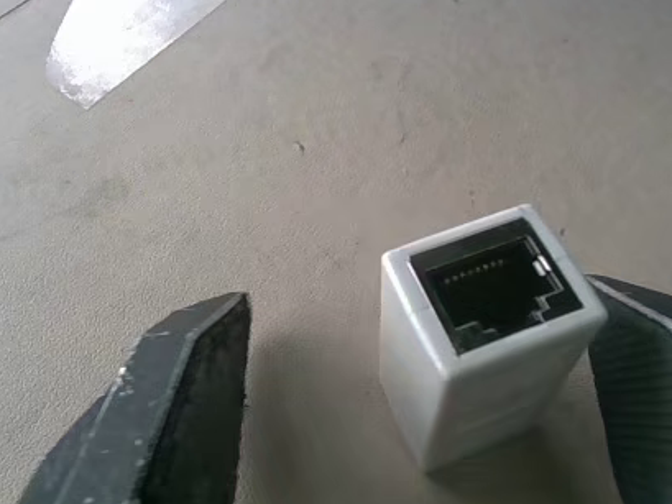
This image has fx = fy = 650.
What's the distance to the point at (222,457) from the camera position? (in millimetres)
85 millimetres
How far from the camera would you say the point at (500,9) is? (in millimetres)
149 millimetres
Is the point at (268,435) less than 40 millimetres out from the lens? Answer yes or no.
No
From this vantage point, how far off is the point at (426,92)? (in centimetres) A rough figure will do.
14 centimetres
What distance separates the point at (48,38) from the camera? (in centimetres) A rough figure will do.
15 centimetres
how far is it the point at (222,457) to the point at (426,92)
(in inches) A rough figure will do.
3 inches
